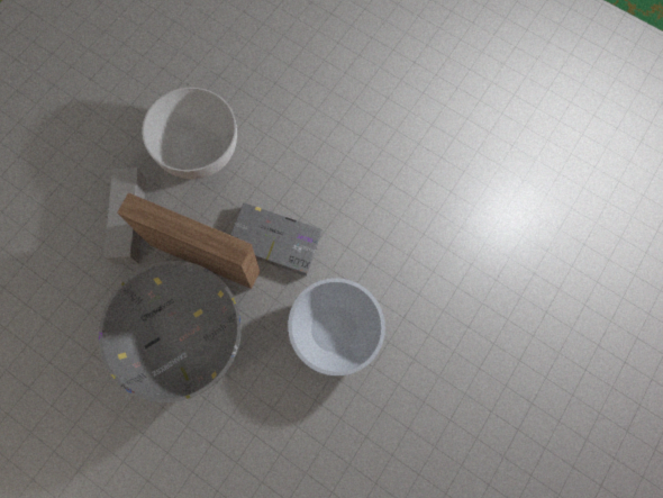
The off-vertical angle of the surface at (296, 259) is 90°.
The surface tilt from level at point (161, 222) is 0°.
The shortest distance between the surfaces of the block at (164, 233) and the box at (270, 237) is 10mm.
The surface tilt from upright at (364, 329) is 50°.
